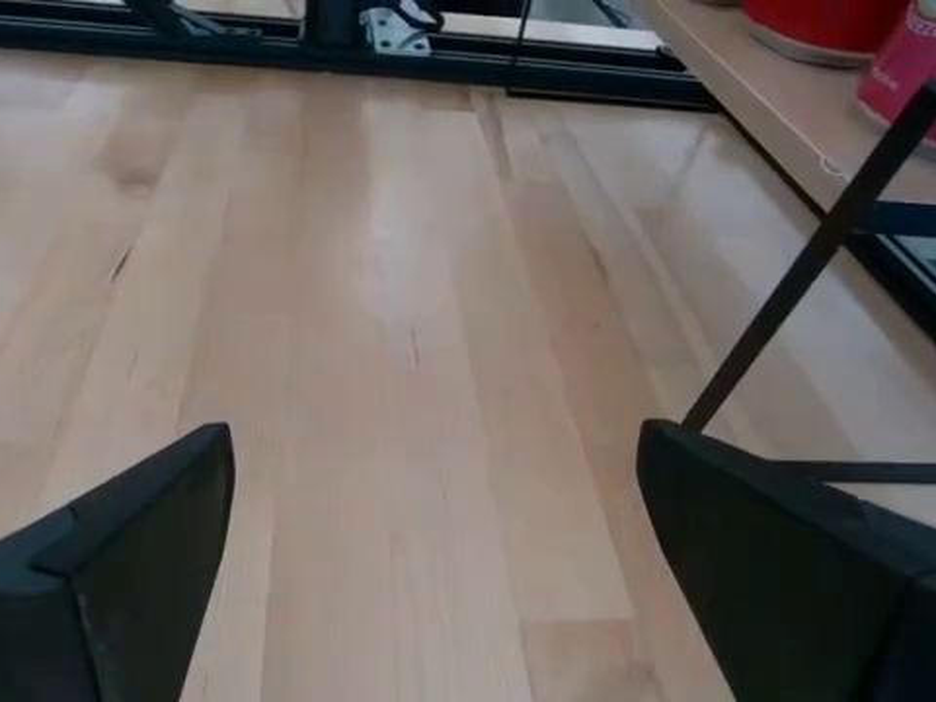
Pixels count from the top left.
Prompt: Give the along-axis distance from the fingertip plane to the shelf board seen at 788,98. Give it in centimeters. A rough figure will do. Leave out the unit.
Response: 15

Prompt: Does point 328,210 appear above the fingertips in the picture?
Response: yes

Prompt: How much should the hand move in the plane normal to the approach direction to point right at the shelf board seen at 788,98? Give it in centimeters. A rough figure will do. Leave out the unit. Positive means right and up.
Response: [14, 6]

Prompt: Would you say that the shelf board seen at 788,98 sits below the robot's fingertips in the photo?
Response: no

